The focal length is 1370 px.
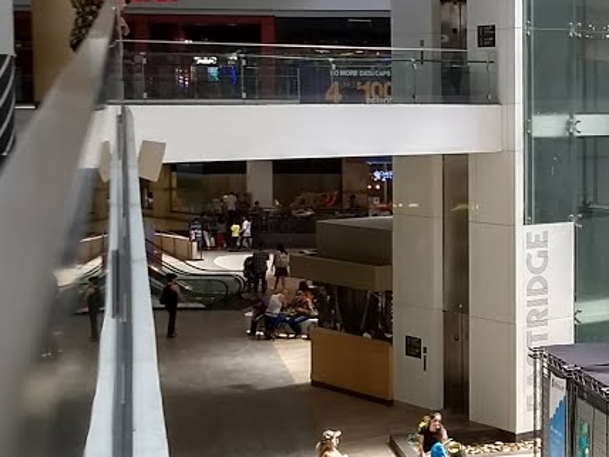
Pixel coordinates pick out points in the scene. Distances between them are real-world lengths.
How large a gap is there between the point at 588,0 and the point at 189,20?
3018cm

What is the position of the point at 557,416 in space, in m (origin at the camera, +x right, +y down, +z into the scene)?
(2.80, 2.11, 15.19)

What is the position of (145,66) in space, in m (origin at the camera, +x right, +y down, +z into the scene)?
(-1.74, -1.82, 15.81)

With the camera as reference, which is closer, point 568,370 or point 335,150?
point 568,370

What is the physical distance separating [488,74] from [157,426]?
55.6ft

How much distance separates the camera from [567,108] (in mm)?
19002

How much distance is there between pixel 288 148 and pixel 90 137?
1435cm

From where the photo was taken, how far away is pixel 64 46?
60.8 feet

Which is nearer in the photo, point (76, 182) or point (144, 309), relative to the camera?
point (76, 182)

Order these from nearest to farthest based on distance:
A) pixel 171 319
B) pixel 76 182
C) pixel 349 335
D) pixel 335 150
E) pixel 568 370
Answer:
pixel 76 182
pixel 568 370
pixel 335 150
pixel 349 335
pixel 171 319

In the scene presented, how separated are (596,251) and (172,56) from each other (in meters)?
6.85

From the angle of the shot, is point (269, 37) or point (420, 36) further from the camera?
point (269, 37)

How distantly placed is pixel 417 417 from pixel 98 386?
1855cm

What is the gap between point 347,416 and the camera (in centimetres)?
2070

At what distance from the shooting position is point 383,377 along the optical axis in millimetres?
21595

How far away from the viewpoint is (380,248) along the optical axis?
72.5ft

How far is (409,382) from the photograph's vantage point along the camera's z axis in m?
21.2

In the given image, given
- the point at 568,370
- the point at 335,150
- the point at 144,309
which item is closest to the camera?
the point at 144,309

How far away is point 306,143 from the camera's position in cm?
1750

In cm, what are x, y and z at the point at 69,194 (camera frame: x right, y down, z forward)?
(-26, -4, 160)

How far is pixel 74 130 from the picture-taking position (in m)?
2.18

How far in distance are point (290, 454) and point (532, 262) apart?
163 inches

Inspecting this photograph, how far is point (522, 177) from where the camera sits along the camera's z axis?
18814 millimetres
